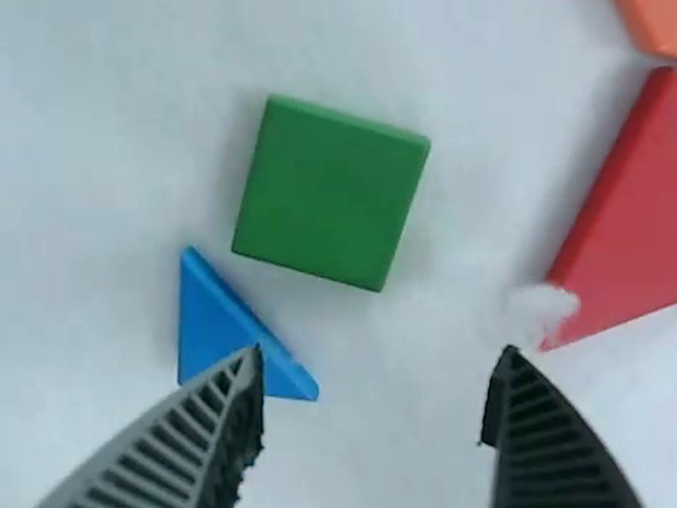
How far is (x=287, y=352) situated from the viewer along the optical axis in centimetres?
15.9

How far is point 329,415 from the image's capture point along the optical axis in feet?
0.552

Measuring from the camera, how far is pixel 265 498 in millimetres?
176

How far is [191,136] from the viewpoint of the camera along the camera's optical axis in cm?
14.6

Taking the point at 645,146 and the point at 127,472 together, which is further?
the point at 645,146

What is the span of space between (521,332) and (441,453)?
38mm

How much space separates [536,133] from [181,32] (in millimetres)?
80

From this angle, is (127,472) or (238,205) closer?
(127,472)

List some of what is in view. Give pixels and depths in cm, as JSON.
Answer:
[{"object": "small blue triangle", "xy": [217, 323], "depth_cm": 15.2}, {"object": "green square", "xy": [332, 191], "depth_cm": 14.1}, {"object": "red triangle", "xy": [673, 235], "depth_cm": 14.3}]

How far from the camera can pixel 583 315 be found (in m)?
0.150

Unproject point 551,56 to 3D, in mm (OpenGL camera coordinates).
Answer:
(44, 41, -141)

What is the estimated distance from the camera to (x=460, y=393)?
6.53 inches

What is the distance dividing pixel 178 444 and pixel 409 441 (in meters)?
0.087

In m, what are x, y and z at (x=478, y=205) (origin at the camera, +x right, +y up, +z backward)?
(0.032, 0.011, -0.151)

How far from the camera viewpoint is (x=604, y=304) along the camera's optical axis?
14.9 cm

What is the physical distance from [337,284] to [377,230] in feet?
0.066

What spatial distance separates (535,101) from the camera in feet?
0.471
